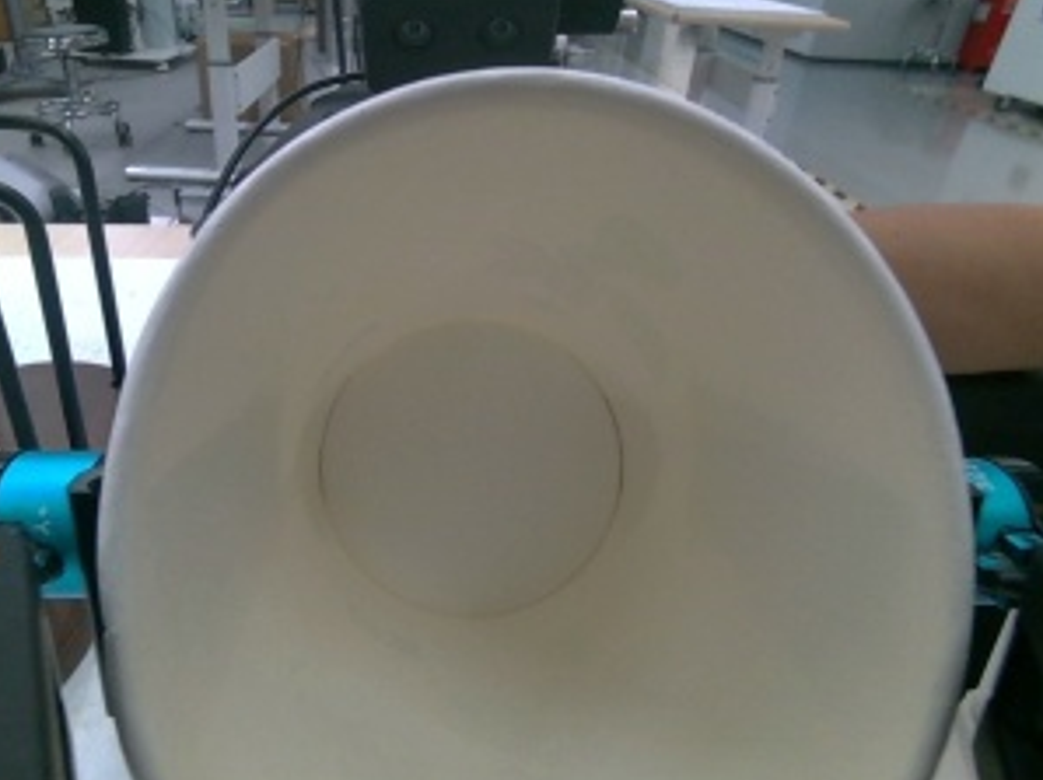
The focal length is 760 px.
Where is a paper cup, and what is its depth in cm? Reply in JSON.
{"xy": [516, 487], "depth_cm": 11.5}
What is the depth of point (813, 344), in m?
0.078
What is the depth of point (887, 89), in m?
4.362
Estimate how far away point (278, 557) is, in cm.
9.5
